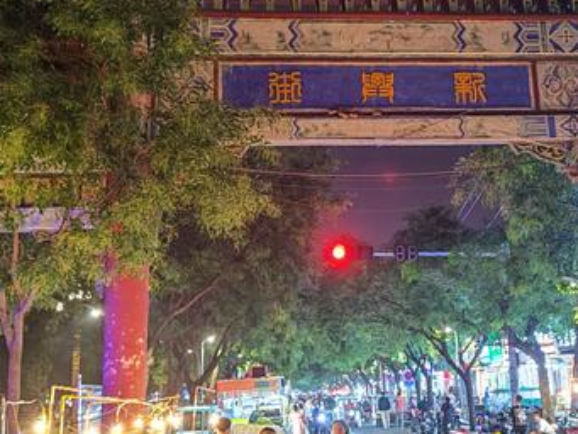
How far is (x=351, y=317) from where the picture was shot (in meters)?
41.0

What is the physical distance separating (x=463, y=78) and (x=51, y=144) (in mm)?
9371

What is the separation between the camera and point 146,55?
1185 centimetres

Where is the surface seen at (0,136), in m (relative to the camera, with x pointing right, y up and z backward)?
(-3.87, 1.09, -10.36)

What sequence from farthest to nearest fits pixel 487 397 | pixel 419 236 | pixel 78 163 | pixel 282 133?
pixel 487 397
pixel 419 236
pixel 282 133
pixel 78 163

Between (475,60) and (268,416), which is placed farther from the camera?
(268,416)

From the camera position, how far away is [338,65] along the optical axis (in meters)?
16.3

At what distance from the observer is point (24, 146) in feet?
35.0

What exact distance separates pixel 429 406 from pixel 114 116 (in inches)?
1309

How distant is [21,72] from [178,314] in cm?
1963

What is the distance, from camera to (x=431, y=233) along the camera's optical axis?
34835mm

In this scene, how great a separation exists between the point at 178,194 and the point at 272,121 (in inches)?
118

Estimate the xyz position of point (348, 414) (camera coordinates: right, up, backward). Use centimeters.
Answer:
(484, -1595, -5869)

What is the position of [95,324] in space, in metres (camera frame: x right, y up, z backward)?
(-14.35, -8.08, -56.55)

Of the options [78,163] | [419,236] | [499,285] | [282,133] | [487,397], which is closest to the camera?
[78,163]

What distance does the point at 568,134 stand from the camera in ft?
52.3

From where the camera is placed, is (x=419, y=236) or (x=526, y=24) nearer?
(x=526, y=24)

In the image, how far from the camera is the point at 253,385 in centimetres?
3400

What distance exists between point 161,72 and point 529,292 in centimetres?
1892

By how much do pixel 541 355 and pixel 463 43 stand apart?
18134 mm

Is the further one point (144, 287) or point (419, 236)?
point (419, 236)

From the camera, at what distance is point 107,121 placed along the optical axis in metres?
11.9

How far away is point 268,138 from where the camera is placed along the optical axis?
51.5ft
